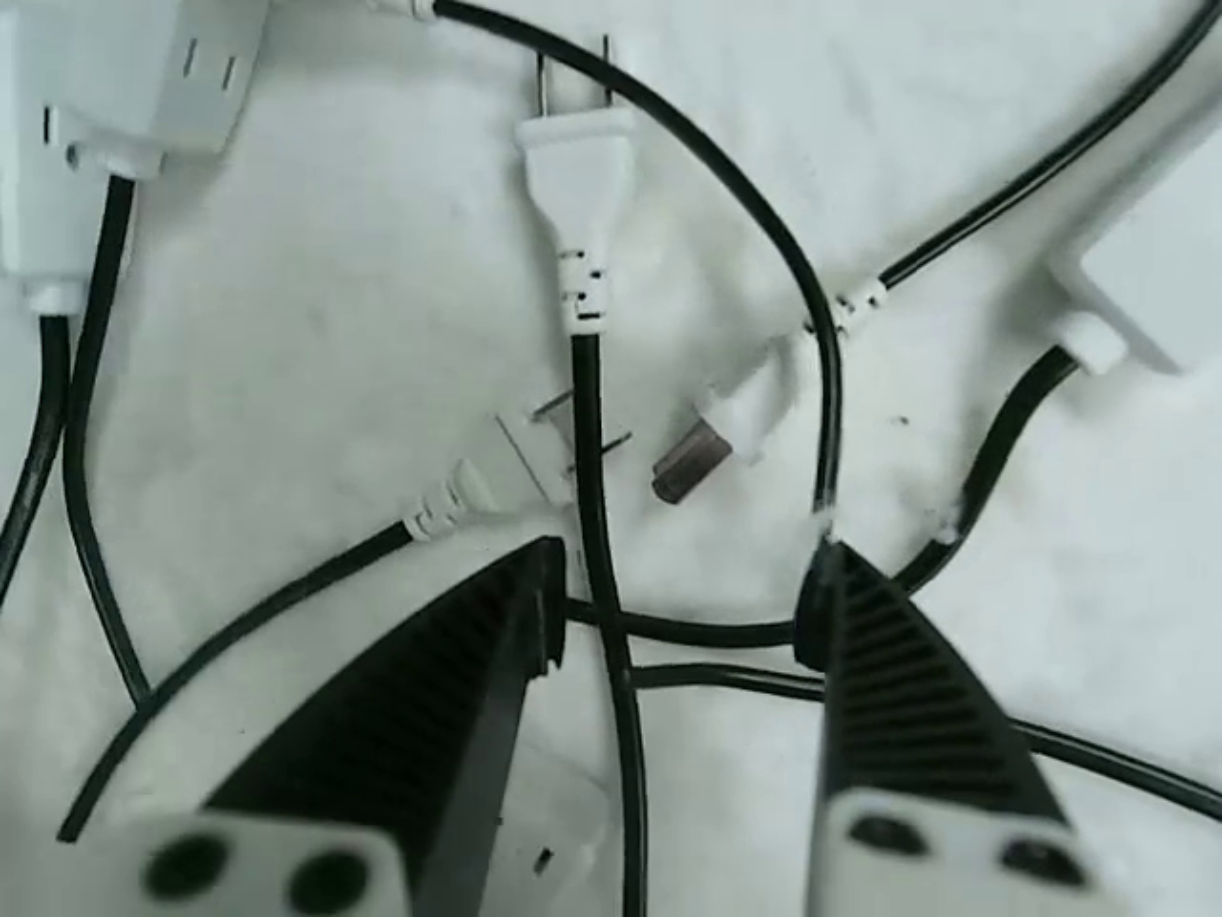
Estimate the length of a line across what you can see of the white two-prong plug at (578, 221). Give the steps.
Physical span ~ 3.9 cm
Endpoints: (575, 114), (583, 335)
Span in the image = sqrt((583 - 575)**2 + (335 - 114)**2) = 221 px
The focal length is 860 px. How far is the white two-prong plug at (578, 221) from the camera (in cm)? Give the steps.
Depth = focal length * physical span / span in the image = 860 * 3.9 / 221 = 15.2 cm
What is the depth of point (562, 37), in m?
0.162
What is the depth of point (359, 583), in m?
0.193
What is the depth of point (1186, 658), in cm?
15.6
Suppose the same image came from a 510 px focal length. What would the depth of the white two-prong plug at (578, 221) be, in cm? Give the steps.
Depth = focal length * physical span / span in the image = 510 * 3.9 / 221 = 9.0 cm
